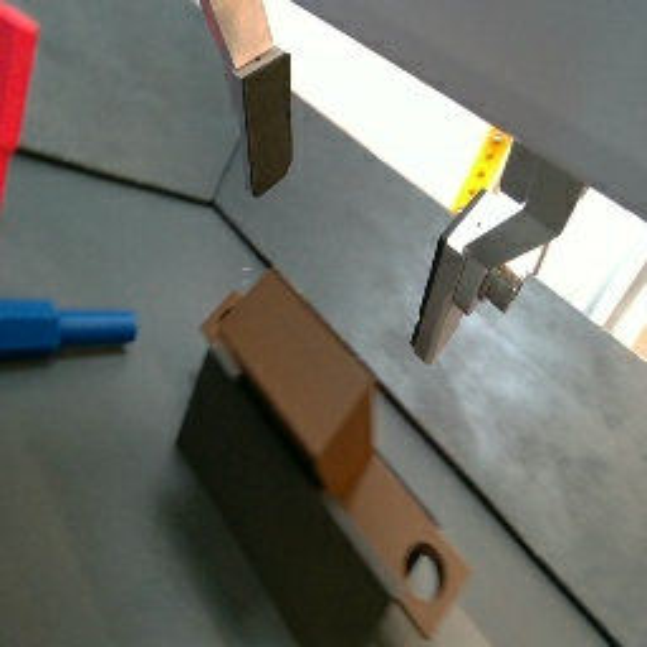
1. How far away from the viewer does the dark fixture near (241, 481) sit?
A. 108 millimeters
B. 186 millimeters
B. 186 millimeters
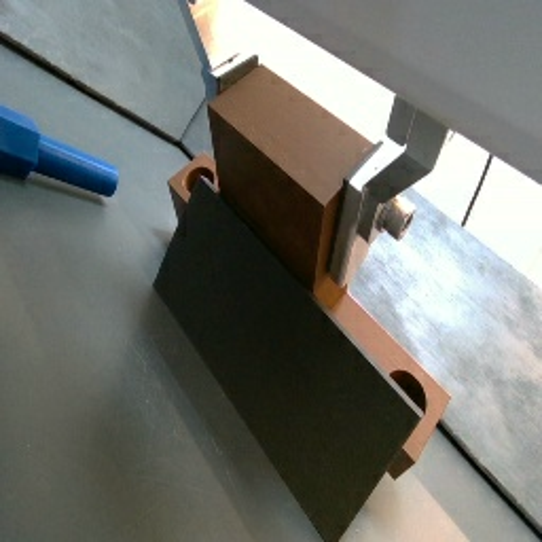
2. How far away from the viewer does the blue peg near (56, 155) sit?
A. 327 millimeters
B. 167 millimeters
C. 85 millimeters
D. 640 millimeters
B. 167 millimeters
